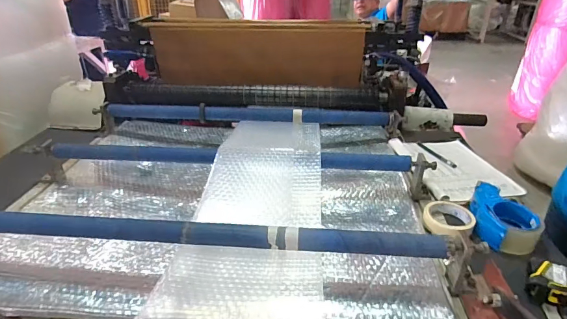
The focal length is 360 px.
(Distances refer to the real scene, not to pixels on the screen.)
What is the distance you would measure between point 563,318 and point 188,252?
57.5 cm

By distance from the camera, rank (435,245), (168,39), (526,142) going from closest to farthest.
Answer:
(435,245), (168,39), (526,142)

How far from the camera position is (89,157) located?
3.160 ft

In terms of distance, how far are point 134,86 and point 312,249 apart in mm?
910

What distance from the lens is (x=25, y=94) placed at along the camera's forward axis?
121.1 cm

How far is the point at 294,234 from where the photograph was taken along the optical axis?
56.3 cm

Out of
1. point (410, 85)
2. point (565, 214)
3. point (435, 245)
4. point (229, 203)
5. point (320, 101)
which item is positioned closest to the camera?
point (435, 245)

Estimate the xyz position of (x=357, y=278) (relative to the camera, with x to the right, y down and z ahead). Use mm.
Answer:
(123, 196, 598)

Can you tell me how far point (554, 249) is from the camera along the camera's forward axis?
0.66m

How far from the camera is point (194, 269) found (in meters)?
0.53

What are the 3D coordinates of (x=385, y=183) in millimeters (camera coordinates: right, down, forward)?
(239, 56, 848)

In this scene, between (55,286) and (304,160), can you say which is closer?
(55,286)

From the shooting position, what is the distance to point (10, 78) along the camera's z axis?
1.16 m

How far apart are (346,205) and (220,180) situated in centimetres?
27.4

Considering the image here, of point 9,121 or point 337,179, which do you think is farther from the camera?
point 9,121

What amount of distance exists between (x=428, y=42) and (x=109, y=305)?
8.454 ft

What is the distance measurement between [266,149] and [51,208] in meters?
0.47

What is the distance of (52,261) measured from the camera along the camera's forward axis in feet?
2.10

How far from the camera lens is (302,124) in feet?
3.38

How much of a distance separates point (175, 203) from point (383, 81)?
0.77m

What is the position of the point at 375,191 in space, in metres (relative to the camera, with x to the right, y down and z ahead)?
(0.209, 0.071, 0.820)

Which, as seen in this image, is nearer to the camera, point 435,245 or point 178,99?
point 435,245

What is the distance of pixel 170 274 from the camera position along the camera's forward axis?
513mm
